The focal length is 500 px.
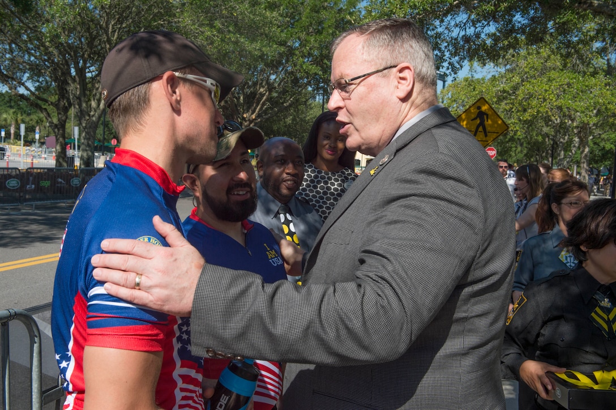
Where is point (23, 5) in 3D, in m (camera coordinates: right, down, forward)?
(-5.17, -3.63, 9.05)

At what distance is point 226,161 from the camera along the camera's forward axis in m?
2.85

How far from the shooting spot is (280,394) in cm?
237

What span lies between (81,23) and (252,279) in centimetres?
1835

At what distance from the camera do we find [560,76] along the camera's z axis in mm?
24594

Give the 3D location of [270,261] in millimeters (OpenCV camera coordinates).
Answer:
(-200, 307, 2688)

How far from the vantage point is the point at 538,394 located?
2.45m

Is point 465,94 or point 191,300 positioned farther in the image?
point 465,94

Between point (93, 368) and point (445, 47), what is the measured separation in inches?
447

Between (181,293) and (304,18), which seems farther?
(304,18)

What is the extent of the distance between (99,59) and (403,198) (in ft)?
72.3

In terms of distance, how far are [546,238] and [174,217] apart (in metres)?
3.52

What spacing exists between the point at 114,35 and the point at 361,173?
18982 mm

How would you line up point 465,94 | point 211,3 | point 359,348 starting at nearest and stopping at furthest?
point 359,348 → point 211,3 → point 465,94

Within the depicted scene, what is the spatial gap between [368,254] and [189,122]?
30.4 inches

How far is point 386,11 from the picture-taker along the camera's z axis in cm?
960

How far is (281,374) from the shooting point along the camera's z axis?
241 centimetres

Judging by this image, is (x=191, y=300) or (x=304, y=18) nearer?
(x=191, y=300)

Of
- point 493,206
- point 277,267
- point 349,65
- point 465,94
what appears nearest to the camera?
point 493,206

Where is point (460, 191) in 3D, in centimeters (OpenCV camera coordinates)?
(41, -4, 134)

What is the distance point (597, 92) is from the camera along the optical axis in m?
23.2

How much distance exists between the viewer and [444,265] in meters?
1.27

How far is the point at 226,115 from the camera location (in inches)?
1074
